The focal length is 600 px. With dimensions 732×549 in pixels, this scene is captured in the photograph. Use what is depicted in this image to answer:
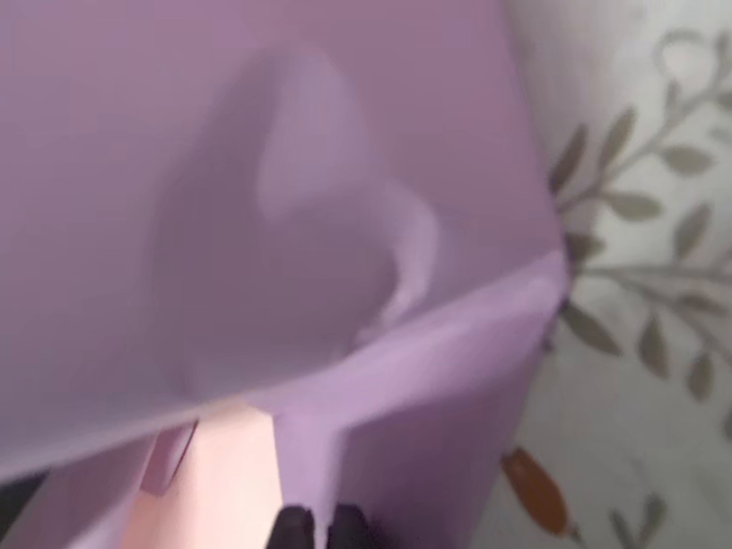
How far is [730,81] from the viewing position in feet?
0.177

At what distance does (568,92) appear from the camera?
66 millimetres

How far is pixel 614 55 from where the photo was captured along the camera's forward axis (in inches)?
2.42

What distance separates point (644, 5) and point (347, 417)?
2.63 inches

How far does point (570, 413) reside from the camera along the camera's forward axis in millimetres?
70

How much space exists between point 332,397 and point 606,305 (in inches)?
1.90

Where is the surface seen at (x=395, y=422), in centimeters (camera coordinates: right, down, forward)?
(0.4, 1.9, 9.0)

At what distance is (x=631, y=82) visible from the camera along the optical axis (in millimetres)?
60

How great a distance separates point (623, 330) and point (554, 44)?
1.17 inches

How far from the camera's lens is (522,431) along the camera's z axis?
0.075 meters

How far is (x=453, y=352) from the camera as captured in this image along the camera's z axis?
8.0 centimetres

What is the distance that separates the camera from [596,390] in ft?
0.221

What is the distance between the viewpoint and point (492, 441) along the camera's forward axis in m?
0.079

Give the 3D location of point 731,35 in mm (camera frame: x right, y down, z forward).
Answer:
(32, -20, 53)

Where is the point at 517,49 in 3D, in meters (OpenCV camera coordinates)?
(0.018, -0.025, 0.070)

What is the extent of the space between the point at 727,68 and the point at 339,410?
0.068 metres

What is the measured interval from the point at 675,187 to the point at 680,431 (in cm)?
2.2
